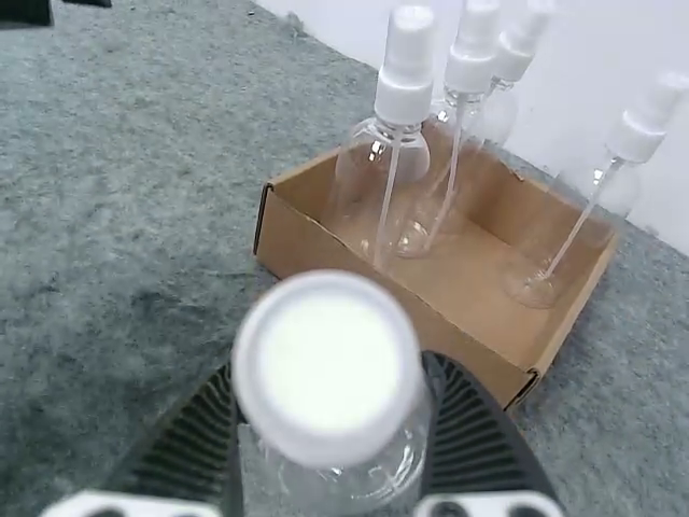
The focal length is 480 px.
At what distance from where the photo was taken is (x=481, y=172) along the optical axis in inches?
13.53

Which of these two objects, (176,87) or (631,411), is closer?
(631,411)

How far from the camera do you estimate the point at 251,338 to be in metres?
0.113

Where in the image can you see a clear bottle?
[323,365]

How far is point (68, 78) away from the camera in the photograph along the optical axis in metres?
0.409

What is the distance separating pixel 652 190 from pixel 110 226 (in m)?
0.474

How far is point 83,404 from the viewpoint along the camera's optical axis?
0.225 m

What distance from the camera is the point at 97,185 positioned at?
0.327m

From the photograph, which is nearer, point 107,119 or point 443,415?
point 443,415

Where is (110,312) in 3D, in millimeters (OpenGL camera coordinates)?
(-131, -29, -261)

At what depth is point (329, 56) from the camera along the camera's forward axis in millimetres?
585

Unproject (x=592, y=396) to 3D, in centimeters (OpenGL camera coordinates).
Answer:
(15.1, -8.7, -30.9)

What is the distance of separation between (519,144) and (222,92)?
0.322 m

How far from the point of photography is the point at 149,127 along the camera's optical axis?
15.55 inches

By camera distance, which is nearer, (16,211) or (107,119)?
(16,211)

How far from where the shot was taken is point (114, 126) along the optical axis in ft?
1.258

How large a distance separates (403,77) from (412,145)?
4.1 centimetres

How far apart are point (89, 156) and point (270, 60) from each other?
0.858ft
